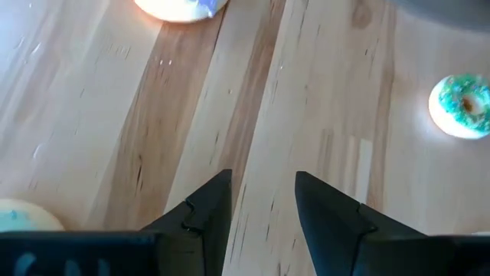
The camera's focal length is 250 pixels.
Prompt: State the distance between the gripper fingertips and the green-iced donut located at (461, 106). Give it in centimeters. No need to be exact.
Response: 17 cm.

